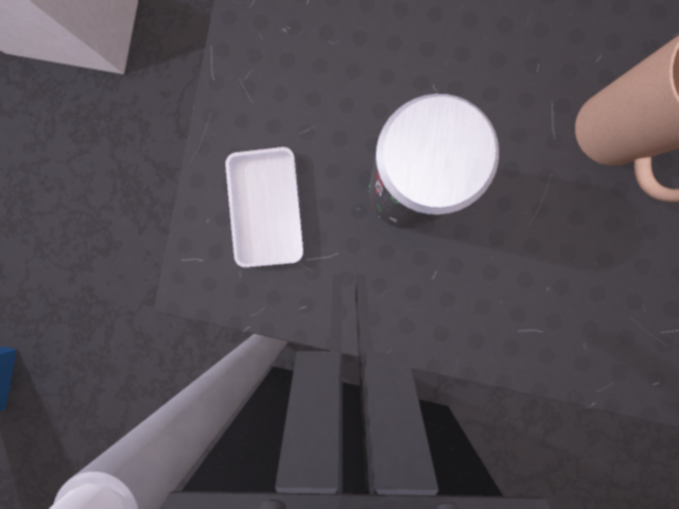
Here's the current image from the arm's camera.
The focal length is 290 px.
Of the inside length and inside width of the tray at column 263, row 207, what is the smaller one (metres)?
0.062
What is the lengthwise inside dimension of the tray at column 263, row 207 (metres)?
0.106
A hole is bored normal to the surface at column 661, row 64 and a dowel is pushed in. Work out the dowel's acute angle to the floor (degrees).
2
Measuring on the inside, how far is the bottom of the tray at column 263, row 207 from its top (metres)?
0.009
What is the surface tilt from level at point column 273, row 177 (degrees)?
0
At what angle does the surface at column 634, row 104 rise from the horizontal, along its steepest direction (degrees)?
88
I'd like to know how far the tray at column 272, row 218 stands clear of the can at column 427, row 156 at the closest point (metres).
0.069
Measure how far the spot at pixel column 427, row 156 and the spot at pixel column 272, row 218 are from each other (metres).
0.167
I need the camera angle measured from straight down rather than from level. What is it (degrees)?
3
